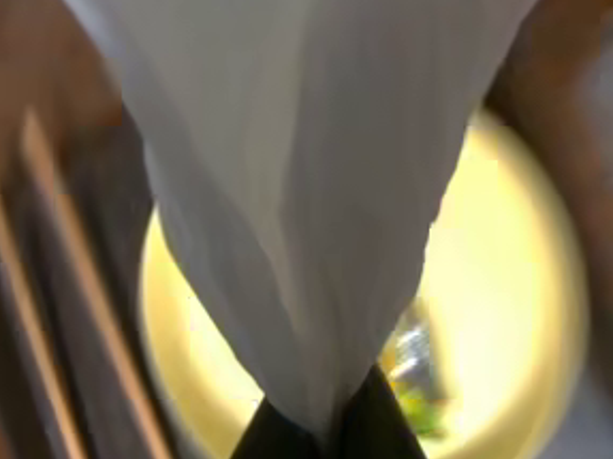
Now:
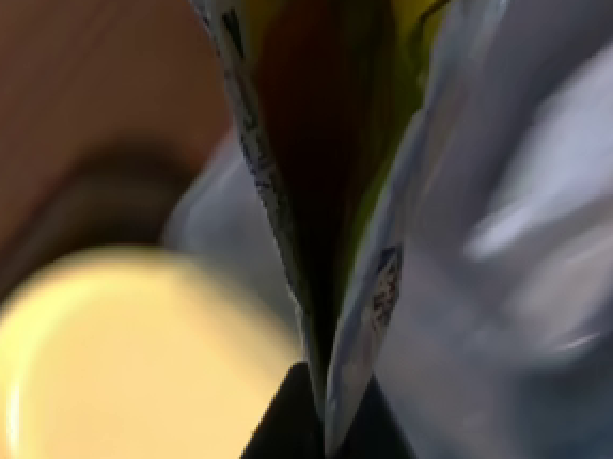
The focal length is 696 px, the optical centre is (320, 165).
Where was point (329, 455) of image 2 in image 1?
on the gripper
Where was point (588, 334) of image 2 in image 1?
out of view
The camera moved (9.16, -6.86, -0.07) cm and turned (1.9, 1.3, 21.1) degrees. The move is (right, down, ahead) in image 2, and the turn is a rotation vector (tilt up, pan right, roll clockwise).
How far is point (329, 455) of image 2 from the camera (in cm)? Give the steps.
Same point in image 1: it moves with the camera, so can't triangulate
Estimated depth: about 7.4 cm
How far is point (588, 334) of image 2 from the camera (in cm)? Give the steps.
Same point in image 1: out of view, so can't triangulate
Estimated depth: about 23.6 cm
